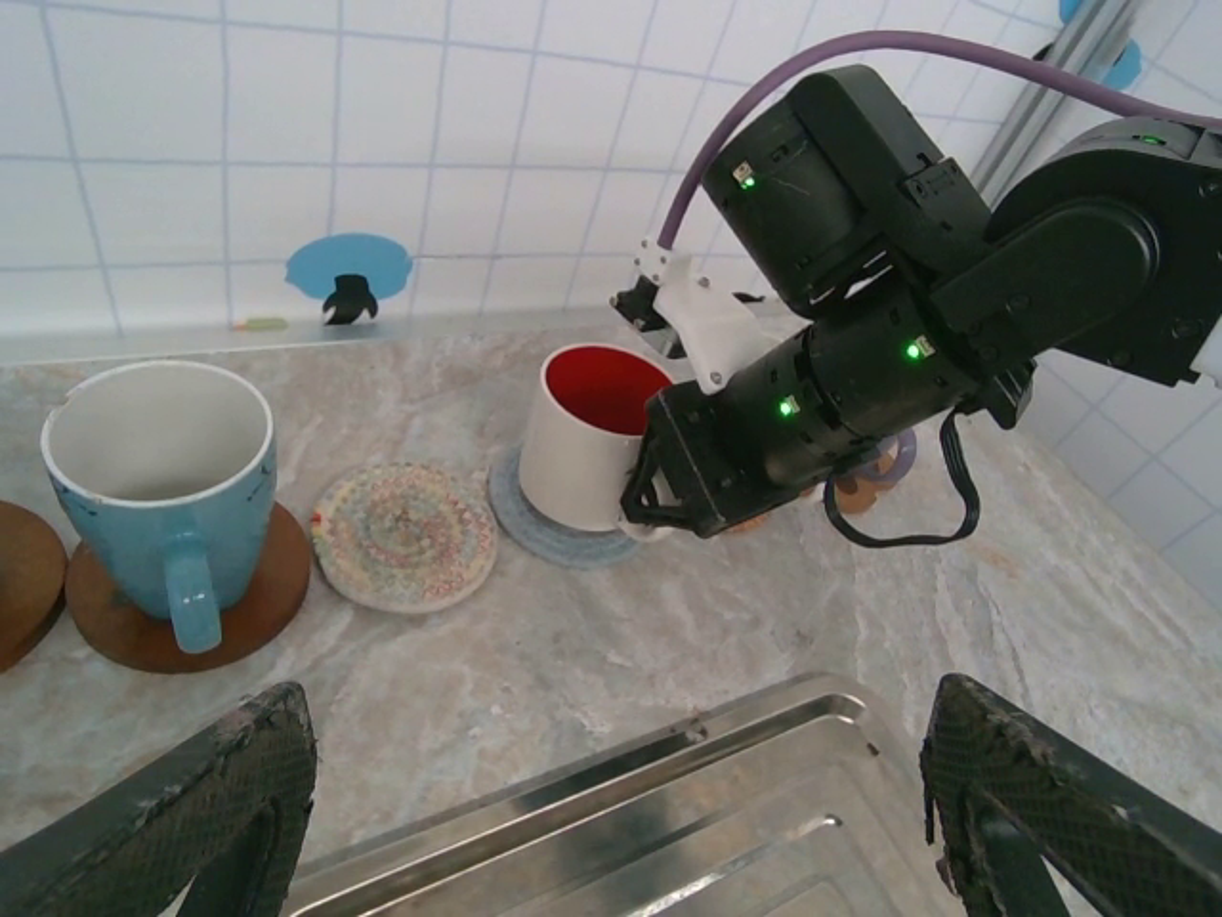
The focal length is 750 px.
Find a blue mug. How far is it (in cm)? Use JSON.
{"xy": [159, 449], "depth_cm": 33.6}
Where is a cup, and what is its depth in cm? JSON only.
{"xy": [600, 402], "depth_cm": 46.7}
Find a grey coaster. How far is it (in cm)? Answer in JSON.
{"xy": [562, 545], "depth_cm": 45.4}
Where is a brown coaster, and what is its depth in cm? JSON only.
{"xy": [138, 640], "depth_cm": 34.2}
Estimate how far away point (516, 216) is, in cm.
58.2
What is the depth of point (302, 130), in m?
0.468
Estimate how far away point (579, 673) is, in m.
0.403
